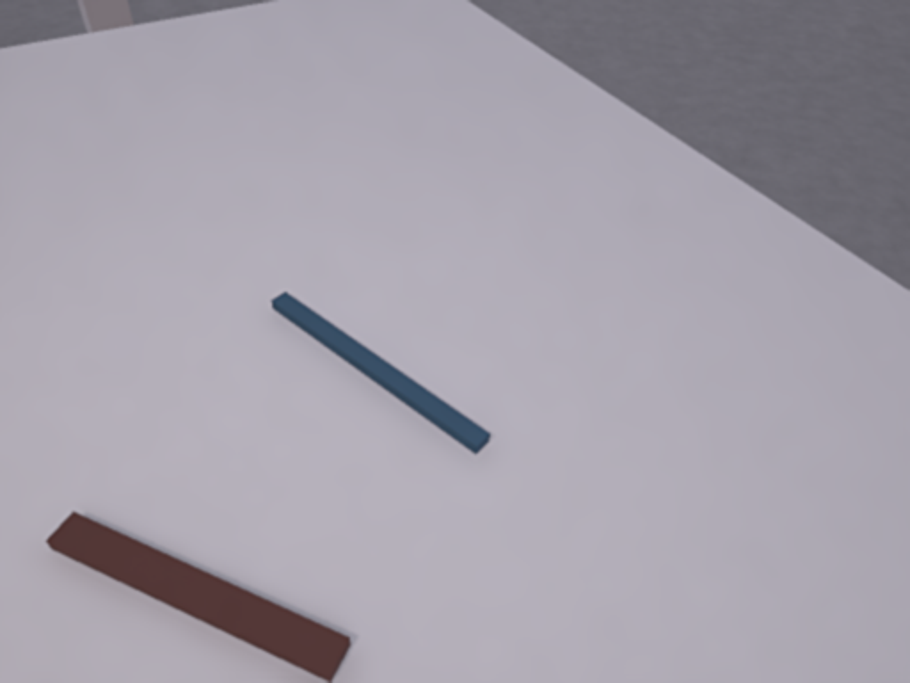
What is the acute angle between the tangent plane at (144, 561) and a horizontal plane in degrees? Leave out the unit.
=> 0
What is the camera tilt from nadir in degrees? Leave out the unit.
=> 45
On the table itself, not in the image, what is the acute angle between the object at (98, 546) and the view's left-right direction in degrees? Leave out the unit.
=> 23
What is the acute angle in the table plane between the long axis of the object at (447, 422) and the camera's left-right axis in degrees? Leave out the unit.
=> 41
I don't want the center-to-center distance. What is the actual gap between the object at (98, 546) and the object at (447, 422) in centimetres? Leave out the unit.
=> 8.7
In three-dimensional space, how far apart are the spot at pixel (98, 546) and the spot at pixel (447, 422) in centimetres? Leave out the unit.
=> 13.3
